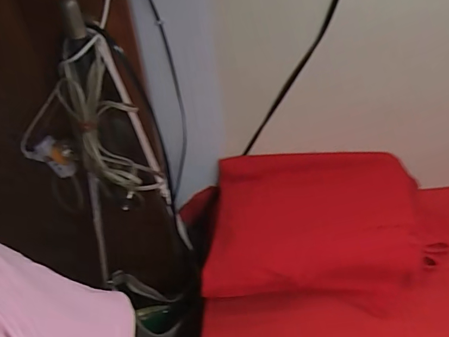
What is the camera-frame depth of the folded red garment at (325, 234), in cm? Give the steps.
Opposite edges: (214, 228), (420, 220)
True span parallel to the image plane ≈ 36.2 cm
Span in pixels = sqrt((420 - 214)^2 + (228 - 220)^2) = 206 px
Focal length ≈ 420 px
Depth = focal length * true span / span in pixels = 420 * 36.2 / 206 = 73.8 cm
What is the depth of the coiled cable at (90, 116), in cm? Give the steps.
Opposite edges: (22, 138), (170, 197)
True span parallel to the image plane ≈ 22.8 cm
Span in pixels = sqrt((170 - 22)^2 + (197 - 138)^2) = 159 px
Depth = focal length * true span / span in pixels = 420 * 22.8 / 159 = 60.2 cm
